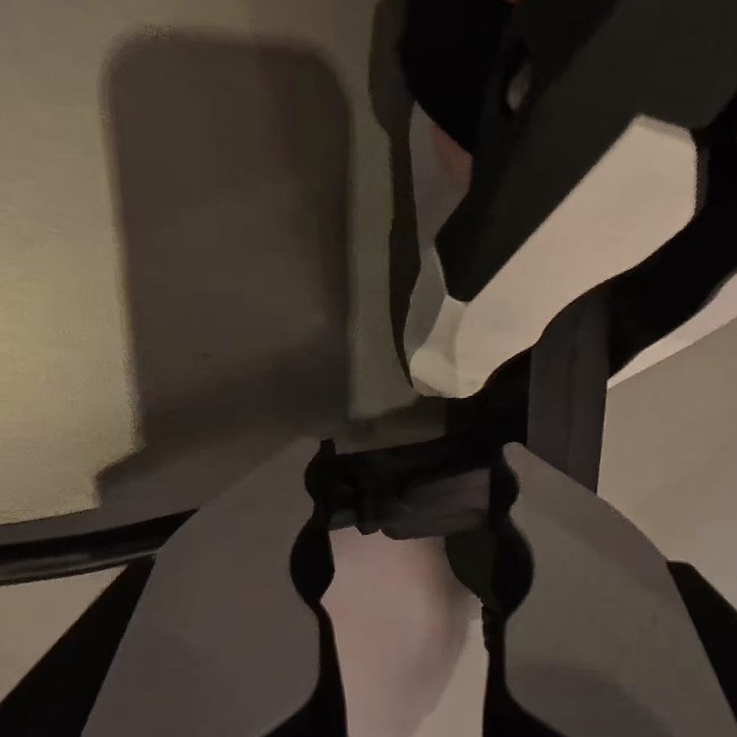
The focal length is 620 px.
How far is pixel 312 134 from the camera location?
5.96 inches

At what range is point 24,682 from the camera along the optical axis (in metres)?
0.073

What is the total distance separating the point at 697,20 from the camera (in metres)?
0.071

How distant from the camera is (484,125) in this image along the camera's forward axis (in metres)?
0.092

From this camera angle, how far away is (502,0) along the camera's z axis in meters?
0.100
